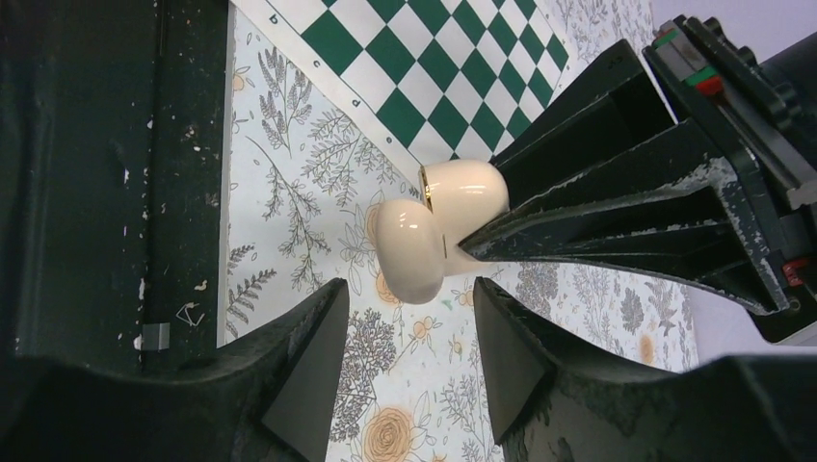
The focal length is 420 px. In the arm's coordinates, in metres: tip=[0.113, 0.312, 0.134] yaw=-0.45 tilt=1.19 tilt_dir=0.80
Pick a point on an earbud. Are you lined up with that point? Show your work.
Earbud: at (421, 230)
Where the gripper would land if lowered vertically: (410, 286)
Error right in the picture ≈ -0.003 m
Error up in the picture ≈ 0.018 m
Picture right, in the arm's axes = (cos(yaw), sin(yaw)) = (cos(-0.45), sin(-0.45)) = (0.900, -0.435)
Picture up, in the arm's axes = (-sin(yaw), cos(yaw)) = (0.435, 0.900)
Move = error right * picture right + error up * picture up = -0.003 * (0.900, -0.435) + 0.018 * (0.435, 0.900) = (0.005, 0.018) m
Goal = tip + move = (0.113, 0.312) + (0.005, 0.018) = (0.118, 0.330) m
Length of the move = sqrt(0.005^2 + 0.018^2) = 0.019 m
Lined up (within 0.02 m)? 0.019 < 0.02, so yes
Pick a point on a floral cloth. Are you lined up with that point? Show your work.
Floral cloth: at (313, 177)
Where the gripper would land if lowered vertically: (410, 286)
Error right in the picture ≈ 0.018 m, ignoring height (the point only appears left of the landing spot because of the viewpoint)
Error up in the picture ≈ 0.083 m
Picture right, in the arm's axes = (cos(yaw), sin(yaw)) = (cos(-0.45), sin(-0.45)) = (0.900, -0.435)
Picture up, in the arm's axes = (-sin(yaw), cos(yaw)) = (0.435, 0.900)
Move = error right * picture right + error up * picture up = 0.018 * (0.900, -0.435) + 0.083 * (0.435, 0.900) = (0.052, 0.067) m
Goal = tip + move = (0.113, 0.312) + (0.052, 0.067) = (0.165, 0.379) m
Length of the move = sqrt(0.052^2 + 0.067^2) = 0.085 m
Lined up (within 0.02 m)? 0.085 >= 0.02, so no
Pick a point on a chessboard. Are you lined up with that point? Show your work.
Chessboard: at (437, 69)
Where the gripper would land if lowered vertically: (410, 286)
Error right in the picture ≈ 0.127 m
Error up in the picture ≈ 0.206 m
Picture right, in the arm's axes = (cos(yaw), sin(yaw)) = (cos(-0.45), sin(-0.45)) = (0.900, -0.435)
Picture up, in the arm's axes = (-sin(yaw), cos(yaw)) = (0.435, 0.900)
Move = error right * picture right + error up * picture up = 0.127 * (0.900, -0.435) + 0.206 * (0.435, 0.900) = (0.204, 0.130) m
Goal = tip + move = (0.113, 0.312) + (0.204, 0.130) = (0.317, 0.442) m
Length of the move = sqrt(0.204^2 + 0.130^2) = 0.242 m
Lined up (within 0.02 m)? 0.242 >= 0.02, so no
